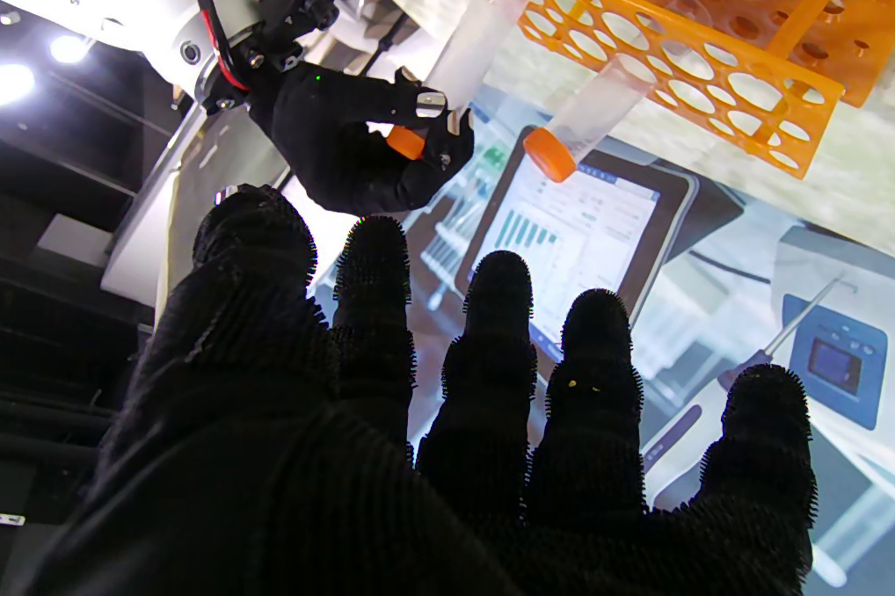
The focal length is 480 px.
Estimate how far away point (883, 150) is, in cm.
28.8
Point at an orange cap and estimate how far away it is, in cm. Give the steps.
Position in the image: (547, 150)
Endpoints: (530, 134), (569, 175)
Size in pixels = √((569 − 530)² + (175 − 134)²) = 57 px
Actual size ≈ 3.3 cm
Depth = focal length × actual size / size in pixels = 480 × 3.3 / 57 = 27.8 cm
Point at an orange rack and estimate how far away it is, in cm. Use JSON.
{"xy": [761, 61], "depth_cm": 18.9}
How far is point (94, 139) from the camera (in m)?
3.885
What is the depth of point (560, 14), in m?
0.302
